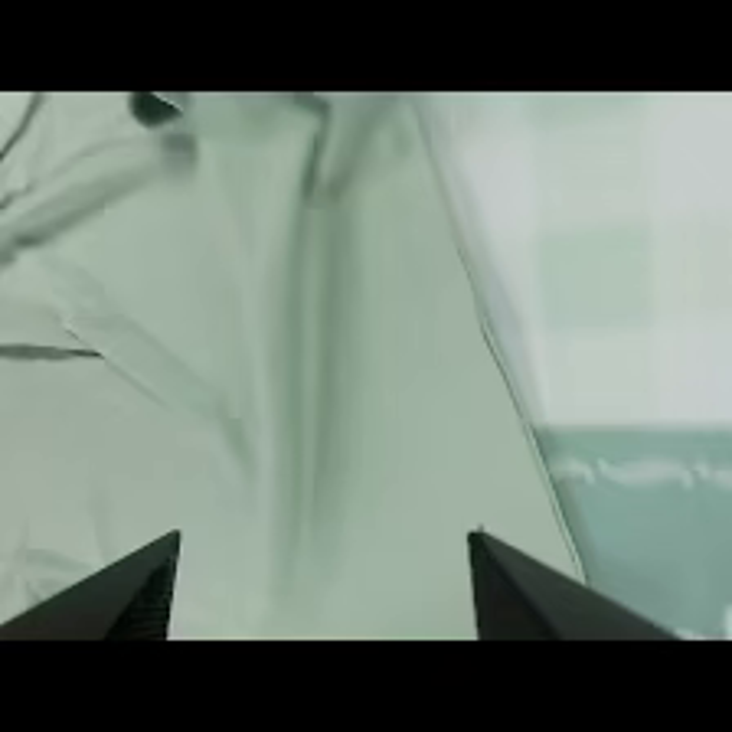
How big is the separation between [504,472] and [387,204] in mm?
128

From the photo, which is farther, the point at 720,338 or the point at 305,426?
the point at 305,426

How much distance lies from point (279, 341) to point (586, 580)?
176 millimetres

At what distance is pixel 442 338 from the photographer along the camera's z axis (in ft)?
1.083

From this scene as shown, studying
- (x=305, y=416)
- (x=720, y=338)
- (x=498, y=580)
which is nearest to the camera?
(x=498, y=580)

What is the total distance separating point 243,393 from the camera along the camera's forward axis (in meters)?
0.386

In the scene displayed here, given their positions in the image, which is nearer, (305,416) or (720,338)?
(720,338)

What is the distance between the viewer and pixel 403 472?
1.170ft

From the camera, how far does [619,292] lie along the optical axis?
28.0 centimetres

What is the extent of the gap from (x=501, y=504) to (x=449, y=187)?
138 mm

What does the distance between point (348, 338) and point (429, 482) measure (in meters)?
0.078

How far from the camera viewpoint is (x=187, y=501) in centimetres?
42.1

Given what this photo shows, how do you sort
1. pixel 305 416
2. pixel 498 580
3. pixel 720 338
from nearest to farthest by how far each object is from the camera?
pixel 498 580 < pixel 720 338 < pixel 305 416

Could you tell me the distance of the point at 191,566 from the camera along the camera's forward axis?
431 millimetres

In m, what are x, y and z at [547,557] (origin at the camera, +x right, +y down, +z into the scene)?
(0.099, 0.065, 0.323)

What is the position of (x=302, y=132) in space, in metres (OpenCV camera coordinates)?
(-0.007, -0.120, 0.328)

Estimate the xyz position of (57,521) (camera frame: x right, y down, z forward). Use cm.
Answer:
(-16.7, 7.3, 48.0)

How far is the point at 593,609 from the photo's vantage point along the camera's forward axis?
144 mm

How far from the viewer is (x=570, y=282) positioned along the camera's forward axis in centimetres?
29.1

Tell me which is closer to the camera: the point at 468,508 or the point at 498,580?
the point at 498,580

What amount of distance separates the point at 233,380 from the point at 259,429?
29 mm

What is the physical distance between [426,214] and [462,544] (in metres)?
0.150

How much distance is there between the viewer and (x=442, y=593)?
0.359 m
